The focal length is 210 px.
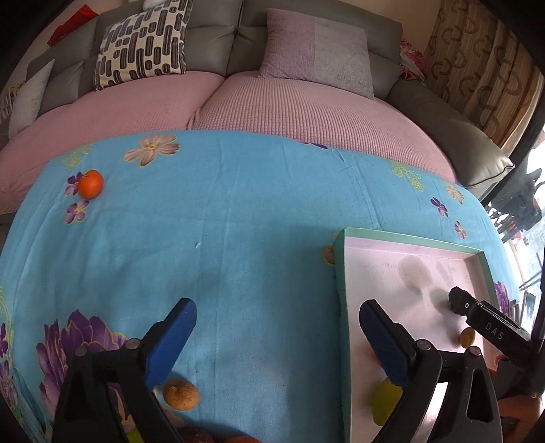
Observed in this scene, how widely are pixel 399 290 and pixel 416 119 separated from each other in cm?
77.3

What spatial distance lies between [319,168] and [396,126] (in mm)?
394

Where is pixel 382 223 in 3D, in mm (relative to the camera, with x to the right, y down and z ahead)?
(138, -22, 248)

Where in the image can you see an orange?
(90, 184)

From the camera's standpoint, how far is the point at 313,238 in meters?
0.217

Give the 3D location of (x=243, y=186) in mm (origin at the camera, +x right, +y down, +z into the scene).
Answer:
(-38, -62, 237)

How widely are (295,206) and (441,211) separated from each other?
0.295 meters

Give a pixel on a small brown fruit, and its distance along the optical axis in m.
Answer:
(181, 395), 0.104 m

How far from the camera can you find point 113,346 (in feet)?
0.395

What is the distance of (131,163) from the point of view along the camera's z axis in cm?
22.8

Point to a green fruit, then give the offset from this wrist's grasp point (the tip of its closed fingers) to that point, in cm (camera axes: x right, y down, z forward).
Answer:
[383,400], offset (8.9, 9.9, -1.2)

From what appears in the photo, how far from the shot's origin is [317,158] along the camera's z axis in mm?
294

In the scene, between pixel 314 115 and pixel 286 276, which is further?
pixel 314 115

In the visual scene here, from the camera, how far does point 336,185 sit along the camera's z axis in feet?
0.882

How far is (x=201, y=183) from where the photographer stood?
0.751 ft

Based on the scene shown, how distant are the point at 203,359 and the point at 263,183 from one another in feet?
0.648

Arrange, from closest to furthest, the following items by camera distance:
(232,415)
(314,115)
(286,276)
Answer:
(232,415) < (286,276) < (314,115)

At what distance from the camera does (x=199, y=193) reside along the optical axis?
22.1 cm

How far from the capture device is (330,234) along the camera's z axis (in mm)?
224

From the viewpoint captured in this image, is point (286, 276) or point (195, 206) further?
point (195, 206)
